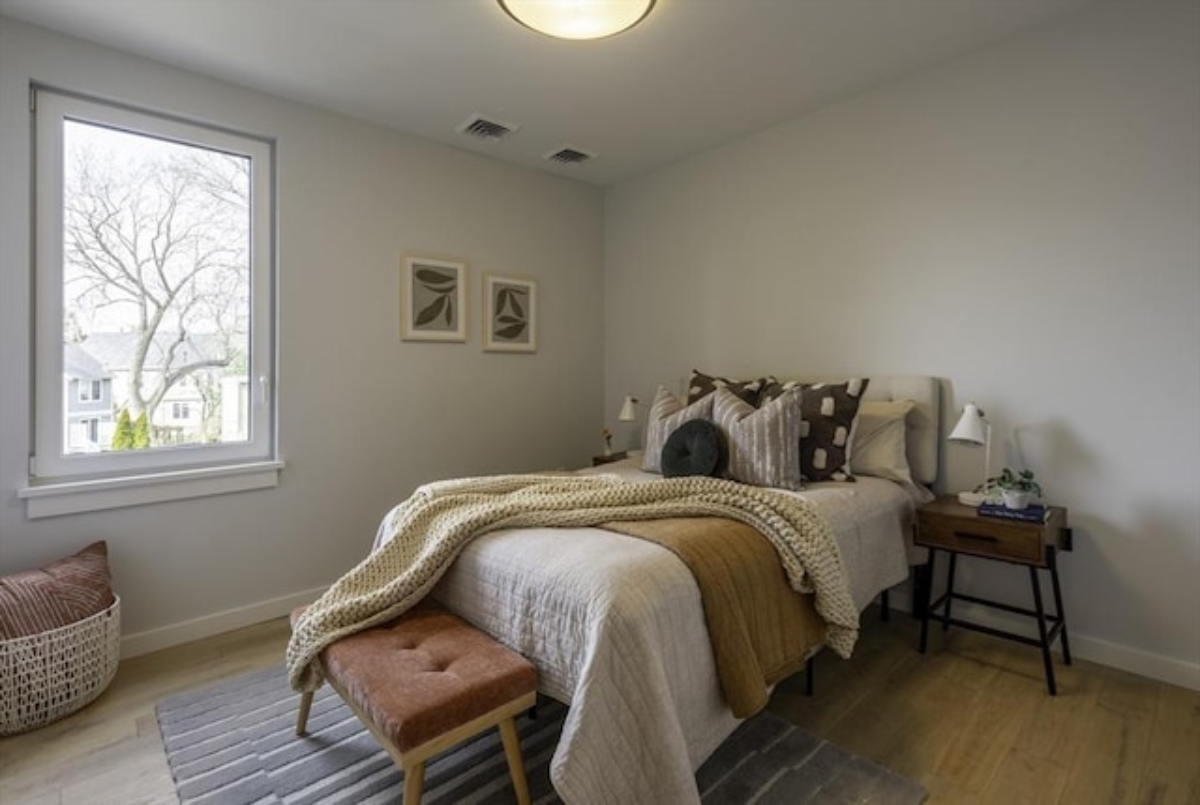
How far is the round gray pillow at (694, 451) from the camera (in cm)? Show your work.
Edges: (660, 453), (729, 453)
Actual size ≈ 29.7 cm
Apparent size = 729 − 660 = 69 px
Focal length ≈ 580 px
Depth = focal length × actual size ÷ apparent size = 580 × 29.7 ÷ 69 = 249.7 cm
